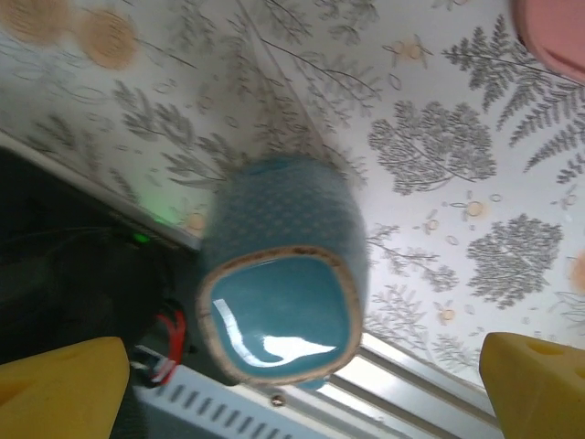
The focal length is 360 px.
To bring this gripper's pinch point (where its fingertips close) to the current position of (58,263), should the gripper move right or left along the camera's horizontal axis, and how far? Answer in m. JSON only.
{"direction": "left", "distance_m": 0.090}

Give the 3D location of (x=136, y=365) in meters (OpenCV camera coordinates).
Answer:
(-0.106, 0.096, 0.235)

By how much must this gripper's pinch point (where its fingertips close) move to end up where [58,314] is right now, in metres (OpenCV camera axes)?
(-0.072, -0.006, 0.011)

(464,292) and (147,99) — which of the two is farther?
(464,292)

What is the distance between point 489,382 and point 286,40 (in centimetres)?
17.1

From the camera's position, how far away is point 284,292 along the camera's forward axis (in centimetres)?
10.6

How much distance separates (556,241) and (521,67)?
107 mm

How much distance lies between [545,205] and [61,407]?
0.244 m

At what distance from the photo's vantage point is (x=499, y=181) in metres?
0.205

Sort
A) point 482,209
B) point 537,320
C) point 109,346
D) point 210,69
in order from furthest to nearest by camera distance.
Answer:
point 537,320 → point 482,209 → point 210,69 → point 109,346

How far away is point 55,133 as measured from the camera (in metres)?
0.194

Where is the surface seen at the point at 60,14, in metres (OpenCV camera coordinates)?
(-0.118, -0.103, 0.177)

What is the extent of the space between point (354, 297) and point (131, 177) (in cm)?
15.4

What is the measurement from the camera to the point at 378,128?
0.641 feet

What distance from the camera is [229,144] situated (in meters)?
0.197

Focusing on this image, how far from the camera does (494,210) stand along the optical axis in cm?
21.0

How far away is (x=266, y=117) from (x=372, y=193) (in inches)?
2.90

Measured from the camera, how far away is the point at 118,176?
20.1 centimetres

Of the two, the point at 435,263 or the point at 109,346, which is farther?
the point at 435,263

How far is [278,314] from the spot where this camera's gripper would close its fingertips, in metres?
0.017

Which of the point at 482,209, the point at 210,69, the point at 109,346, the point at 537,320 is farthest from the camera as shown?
the point at 537,320

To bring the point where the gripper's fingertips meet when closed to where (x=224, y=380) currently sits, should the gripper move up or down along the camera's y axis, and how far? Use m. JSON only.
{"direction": "down", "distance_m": 0.076}

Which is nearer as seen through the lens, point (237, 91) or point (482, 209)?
point (237, 91)

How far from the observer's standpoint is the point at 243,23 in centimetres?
17.9

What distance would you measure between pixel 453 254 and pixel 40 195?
243mm

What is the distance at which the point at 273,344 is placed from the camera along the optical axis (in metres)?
0.111

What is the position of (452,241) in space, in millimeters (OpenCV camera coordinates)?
(95, 13, 216)
